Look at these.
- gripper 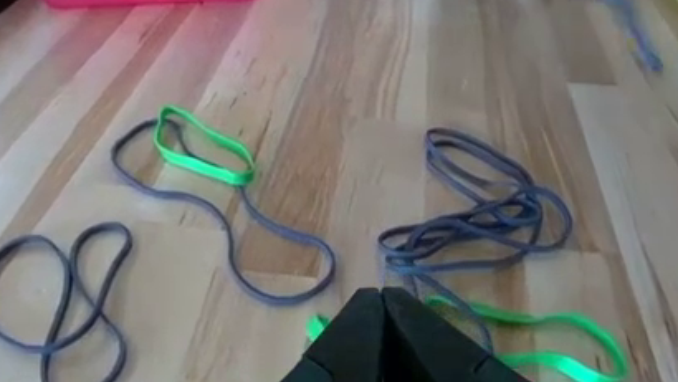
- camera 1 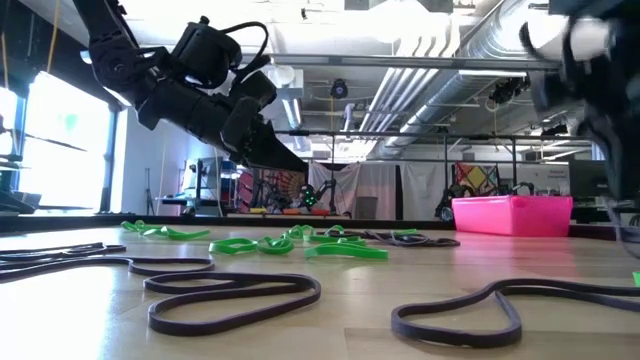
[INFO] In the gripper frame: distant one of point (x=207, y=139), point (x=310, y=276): point (x=207, y=139)
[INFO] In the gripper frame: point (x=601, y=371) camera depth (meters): 0.19
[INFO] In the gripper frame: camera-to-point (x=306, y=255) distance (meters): 0.23
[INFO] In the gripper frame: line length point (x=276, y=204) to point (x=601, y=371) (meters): 0.15
